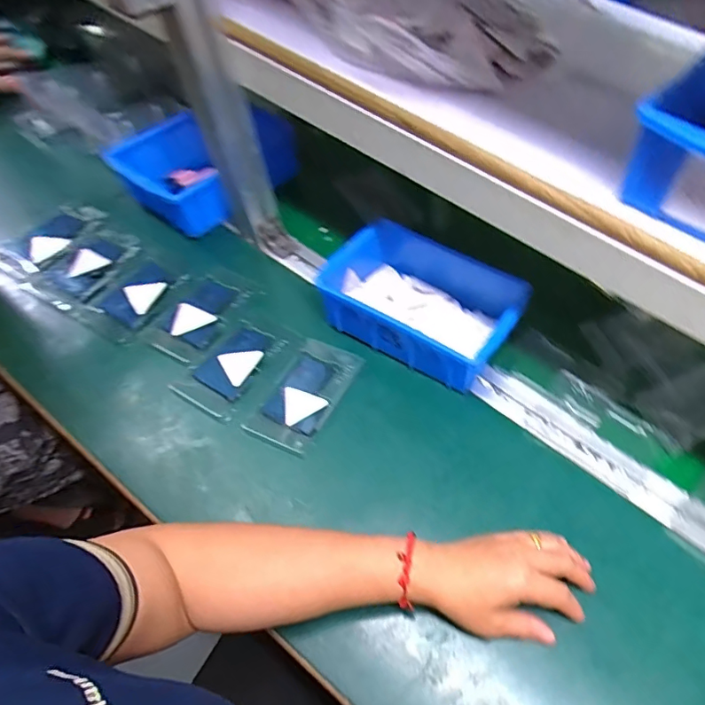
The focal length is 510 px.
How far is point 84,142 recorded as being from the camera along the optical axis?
2.781ft

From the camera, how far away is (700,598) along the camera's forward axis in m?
0.371

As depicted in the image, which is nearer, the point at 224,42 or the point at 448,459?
the point at 448,459

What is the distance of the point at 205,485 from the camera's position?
0.505 meters

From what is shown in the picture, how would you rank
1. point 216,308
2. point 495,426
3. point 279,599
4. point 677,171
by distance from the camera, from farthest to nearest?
1. point 216,308
2. point 495,426
3. point 279,599
4. point 677,171

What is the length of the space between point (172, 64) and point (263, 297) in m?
0.406

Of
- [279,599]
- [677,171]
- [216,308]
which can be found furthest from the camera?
[216,308]

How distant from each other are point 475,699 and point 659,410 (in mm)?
338

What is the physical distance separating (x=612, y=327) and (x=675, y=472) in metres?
0.182

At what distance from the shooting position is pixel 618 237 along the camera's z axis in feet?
1.156

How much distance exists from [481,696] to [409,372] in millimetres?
318

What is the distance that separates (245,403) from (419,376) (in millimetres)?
183

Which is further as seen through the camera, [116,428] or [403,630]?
[116,428]

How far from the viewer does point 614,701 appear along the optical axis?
0.334 m

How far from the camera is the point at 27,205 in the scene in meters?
0.837

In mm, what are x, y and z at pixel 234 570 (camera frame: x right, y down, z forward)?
(-85, 167, 384)

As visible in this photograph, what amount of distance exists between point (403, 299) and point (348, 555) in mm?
318

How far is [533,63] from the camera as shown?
46.1 centimetres

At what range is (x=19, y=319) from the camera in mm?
681

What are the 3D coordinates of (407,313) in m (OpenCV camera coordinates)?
(0.067, -0.039, 0.582)

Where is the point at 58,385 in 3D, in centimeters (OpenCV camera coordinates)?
(-30.8, 4.6, 62.5)

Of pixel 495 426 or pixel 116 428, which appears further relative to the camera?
pixel 116 428

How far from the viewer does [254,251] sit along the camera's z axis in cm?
71.0
